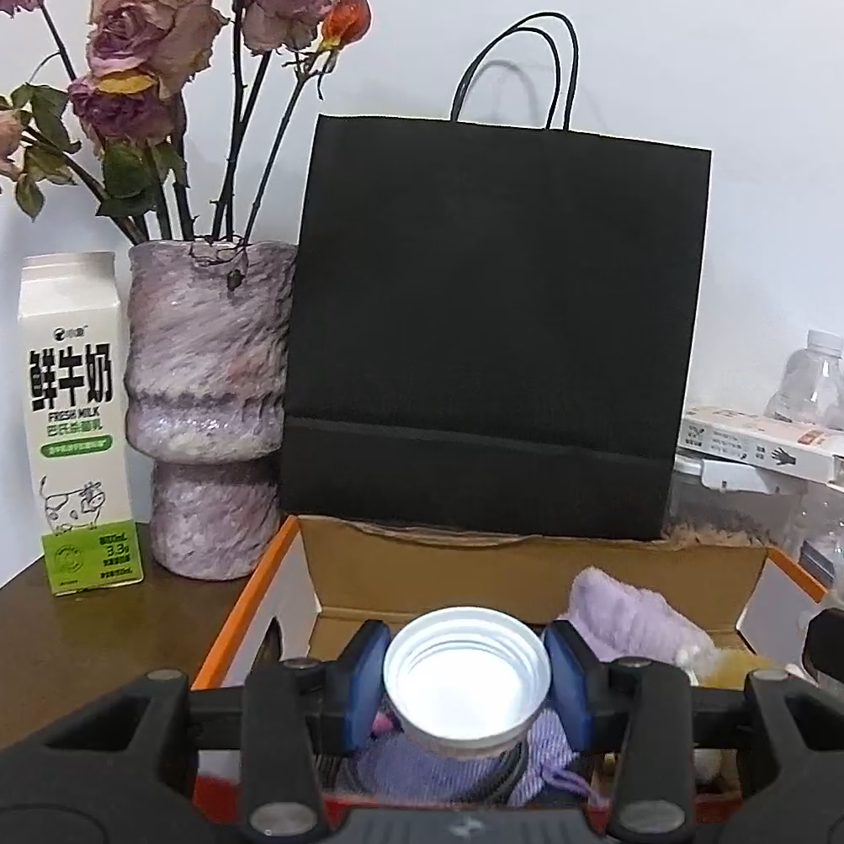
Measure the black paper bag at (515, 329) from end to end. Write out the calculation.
Physical size ≈ 25.4 cm
Edge pixels: (292, 309), (690, 345)
Apparent size = √((690 − 292)² + (345 − 309)²) = 400 px
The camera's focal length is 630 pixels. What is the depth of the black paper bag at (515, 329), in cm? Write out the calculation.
Depth = focal length × physical size / apparent size = 630 × 25.4 / 400 = 40.0 cm
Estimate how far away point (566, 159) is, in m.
0.349
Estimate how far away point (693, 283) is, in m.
0.359
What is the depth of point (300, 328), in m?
0.385
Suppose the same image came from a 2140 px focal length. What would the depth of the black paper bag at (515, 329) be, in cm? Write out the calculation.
Depth = focal length × physical size / apparent size = 2140 × 25.4 / 400 = 135.9 cm
